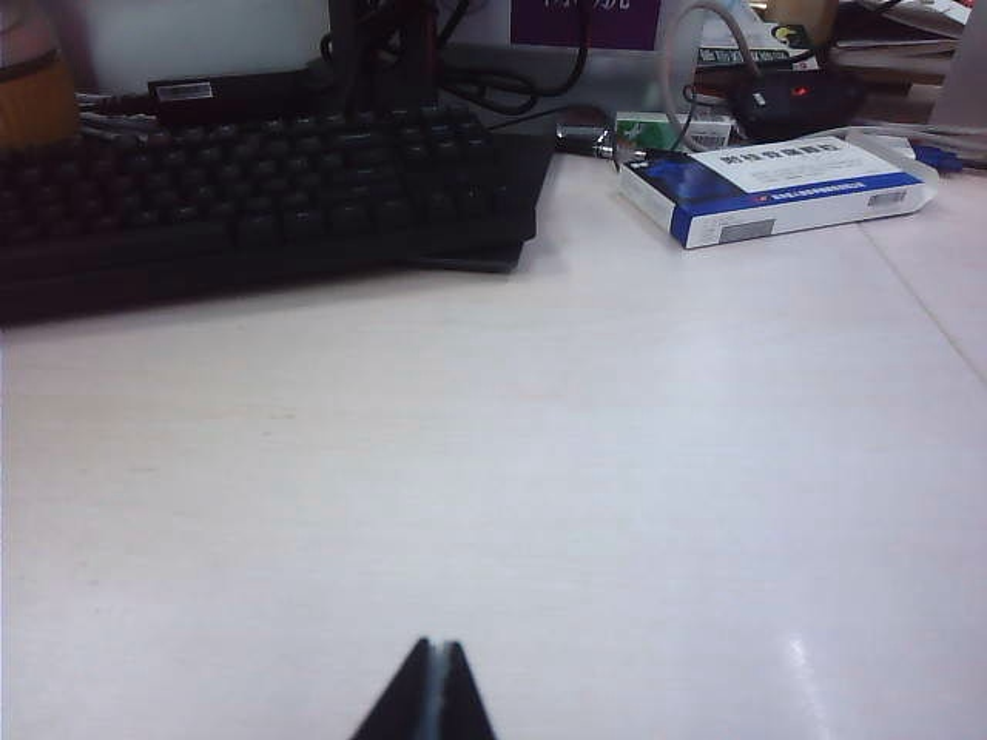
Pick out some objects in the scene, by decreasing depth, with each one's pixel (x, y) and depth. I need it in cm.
1. green white small box: [637, 130], 56.7 cm
2. white cable: [960, 144], 56.5 cm
3. black electronic device: [781, 105], 56.4 cm
4. black cable: [472, 85], 55.0 cm
5. black cable: [128, 104], 54.7 cm
6. white cable: [663, 59], 54.1 cm
7. black power adapter: [219, 99], 53.4 cm
8. black monitor stand: [383, 54], 49.0 cm
9. blue white medicine box: [720, 196], 45.8 cm
10. black keyboard: [87, 222], 36.9 cm

